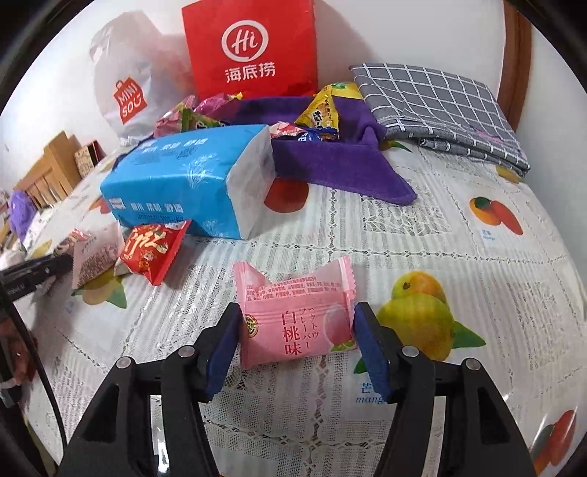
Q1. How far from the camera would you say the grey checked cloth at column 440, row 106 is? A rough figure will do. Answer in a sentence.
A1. The grey checked cloth at column 440, row 106 appears at a camera distance of 11 in.

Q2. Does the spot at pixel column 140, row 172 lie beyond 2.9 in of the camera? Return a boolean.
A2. true

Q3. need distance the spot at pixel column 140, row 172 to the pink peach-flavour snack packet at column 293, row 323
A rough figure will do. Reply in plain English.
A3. Straight-line distance, the spot at pixel column 140, row 172 to the pink peach-flavour snack packet at column 293, row 323: 6 in.

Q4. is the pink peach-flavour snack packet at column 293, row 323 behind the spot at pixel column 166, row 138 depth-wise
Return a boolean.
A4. false

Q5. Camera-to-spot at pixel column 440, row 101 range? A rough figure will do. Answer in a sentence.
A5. The distance from the camera to the spot at pixel column 440, row 101 comes out to 11 in.

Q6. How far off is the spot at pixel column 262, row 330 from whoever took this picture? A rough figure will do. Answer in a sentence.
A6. From the viewpoint of this photo, the spot at pixel column 262, row 330 is 4 in away.

